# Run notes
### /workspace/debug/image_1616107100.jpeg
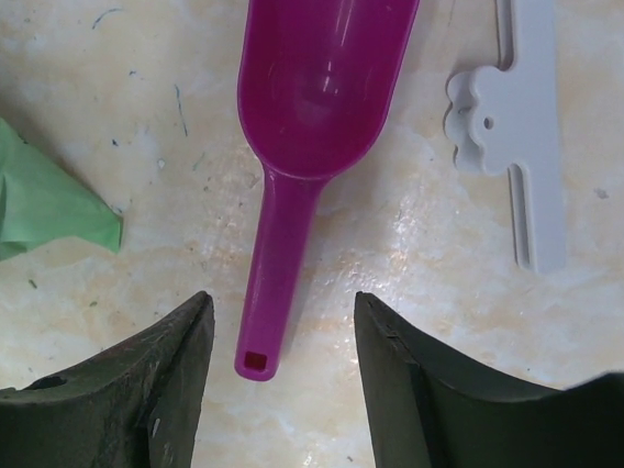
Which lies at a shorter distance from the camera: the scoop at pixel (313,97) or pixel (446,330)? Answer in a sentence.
Of the scoop at pixel (313,97) and pixel (446,330), the shallower in depth is the scoop at pixel (313,97).
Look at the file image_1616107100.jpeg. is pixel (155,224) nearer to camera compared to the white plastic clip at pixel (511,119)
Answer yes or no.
No.
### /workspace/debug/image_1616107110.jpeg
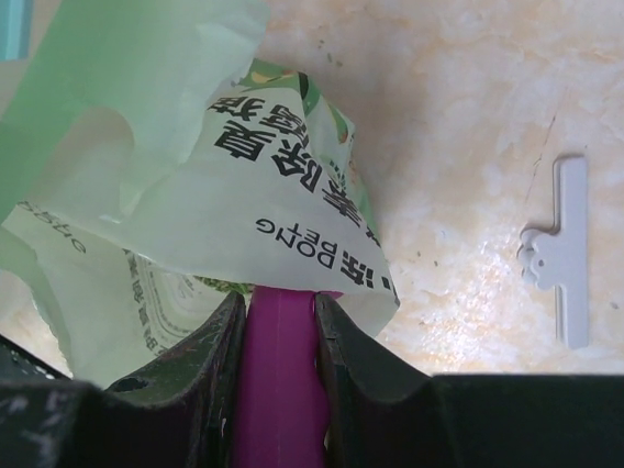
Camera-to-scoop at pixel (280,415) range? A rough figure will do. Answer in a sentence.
The z-distance from the camera to the scoop at pixel (280,415) is 9 centimetres.
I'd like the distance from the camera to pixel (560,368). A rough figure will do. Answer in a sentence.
The distance between the camera and pixel (560,368) comes out to 36 centimetres.
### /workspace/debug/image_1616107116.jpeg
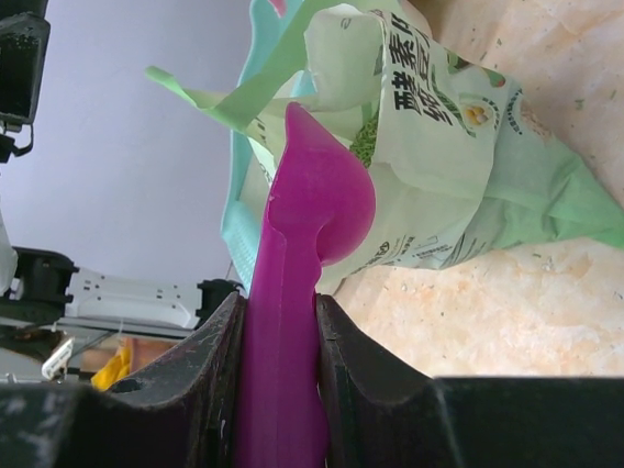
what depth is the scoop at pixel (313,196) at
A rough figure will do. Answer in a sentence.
The camera depth at the scoop at pixel (313,196) is 17 centimetres.
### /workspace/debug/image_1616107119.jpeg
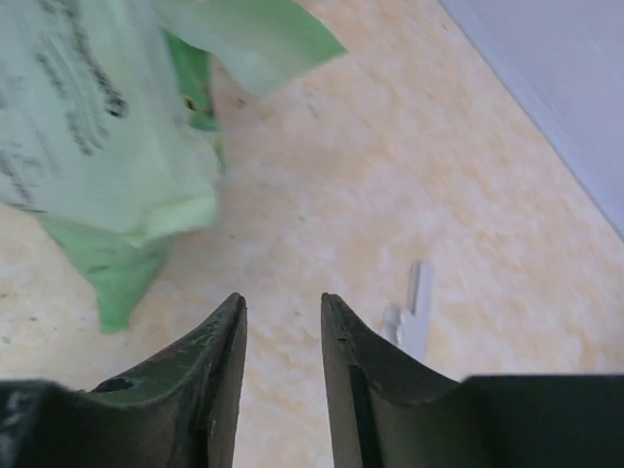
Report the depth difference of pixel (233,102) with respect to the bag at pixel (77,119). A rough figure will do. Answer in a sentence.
The difference in camera distance, pixel (233,102) minus the bag at pixel (77,119), is 23 centimetres.
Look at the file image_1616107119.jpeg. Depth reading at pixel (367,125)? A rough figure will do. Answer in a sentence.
The camera depth at pixel (367,125) is 45 centimetres.
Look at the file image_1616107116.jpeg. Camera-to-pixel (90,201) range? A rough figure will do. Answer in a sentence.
Relative to the camera, pixel (90,201) sits at a depth of 88 centimetres.
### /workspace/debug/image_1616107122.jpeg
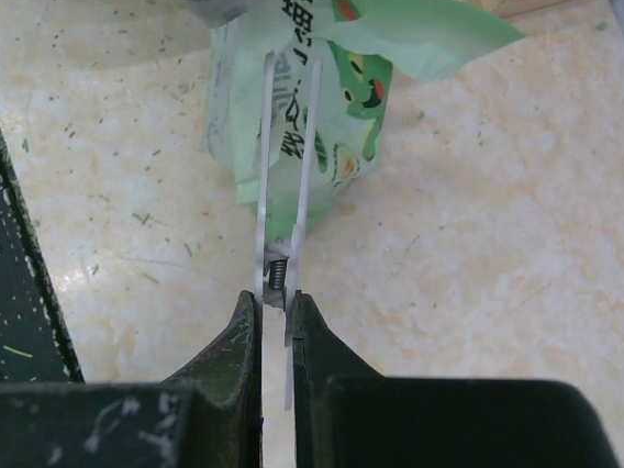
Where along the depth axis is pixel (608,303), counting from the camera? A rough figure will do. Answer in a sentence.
The z-distance from the camera to pixel (608,303) is 49 centimetres.
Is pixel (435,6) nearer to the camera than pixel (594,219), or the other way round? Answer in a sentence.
Between pixel (594,219) and pixel (435,6), the lens is nearest to pixel (435,6).
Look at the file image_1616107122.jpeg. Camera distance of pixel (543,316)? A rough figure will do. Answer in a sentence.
The distance from the camera to pixel (543,316) is 47 centimetres.
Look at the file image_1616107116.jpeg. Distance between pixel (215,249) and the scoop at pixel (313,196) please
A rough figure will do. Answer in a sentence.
Measured in 3D, the distance from pixel (215,249) to the scoop at pixel (313,196) is 89 centimetres.
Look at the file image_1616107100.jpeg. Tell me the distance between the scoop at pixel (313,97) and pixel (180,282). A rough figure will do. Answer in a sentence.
The real-world distance between the scoop at pixel (313,97) and pixel (180,282) is approximately 12 centimetres.
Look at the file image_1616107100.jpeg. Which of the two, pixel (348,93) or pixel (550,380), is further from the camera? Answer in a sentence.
Between pixel (348,93) and pixel (550,380), the greater distance from the camera belongs to pixel (550,380).
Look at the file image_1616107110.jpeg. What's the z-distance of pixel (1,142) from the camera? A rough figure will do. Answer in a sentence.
The distance between the camera and pixel (1,142) comes out to 12 centimetres.
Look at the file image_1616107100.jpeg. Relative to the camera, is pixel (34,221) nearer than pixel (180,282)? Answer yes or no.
Yes.
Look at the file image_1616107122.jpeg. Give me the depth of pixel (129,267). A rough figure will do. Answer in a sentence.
Pixel (129,267) appears at a camera distance of 38 centimetres.
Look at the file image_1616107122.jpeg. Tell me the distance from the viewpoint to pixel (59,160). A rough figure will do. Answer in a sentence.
Seen from the camera, pixel (59,160) lies at a depth of 38 centimetres.
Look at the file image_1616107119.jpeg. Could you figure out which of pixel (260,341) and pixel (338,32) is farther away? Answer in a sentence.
Between pixel (338,32) and pixel (260,341), the one that lies farther from the camera is pixel (338,32).
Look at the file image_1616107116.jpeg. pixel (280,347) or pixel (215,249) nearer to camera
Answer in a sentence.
Of pixel (280,347) and pixel (215,249), the shallower in depth is pixel (280,347).
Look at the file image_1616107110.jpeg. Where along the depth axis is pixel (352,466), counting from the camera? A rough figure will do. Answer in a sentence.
The distance from the camera to pixel (352,466) is 7 centimetres.
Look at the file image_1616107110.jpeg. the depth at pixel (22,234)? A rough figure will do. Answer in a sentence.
The picture puts pixel (22,234) at a depth of 15 centimetres.
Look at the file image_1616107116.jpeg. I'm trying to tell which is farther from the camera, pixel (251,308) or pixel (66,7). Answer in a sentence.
As for pixel (251,308) and pixel (66,7), the farther away is pixel (66,7).
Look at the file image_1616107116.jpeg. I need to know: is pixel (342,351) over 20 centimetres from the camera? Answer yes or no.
No.
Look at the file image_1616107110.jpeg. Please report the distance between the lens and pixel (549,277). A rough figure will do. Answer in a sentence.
Seen from the camera, pixel (549,277) lies at a depth of 33 centimetres.
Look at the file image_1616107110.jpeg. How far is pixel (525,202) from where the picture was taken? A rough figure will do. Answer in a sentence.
In camera coordinates, pixel (525,202) has a depth of 34 centimetres.
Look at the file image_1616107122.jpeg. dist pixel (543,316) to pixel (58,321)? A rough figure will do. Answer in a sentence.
The 3D distance between pixel (543,316) and pixel (58,321) comes to 48 centimetres.
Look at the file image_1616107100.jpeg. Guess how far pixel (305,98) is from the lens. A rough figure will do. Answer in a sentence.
From where the picture was taken, pixel (305,98) is about 18 centimetres away.
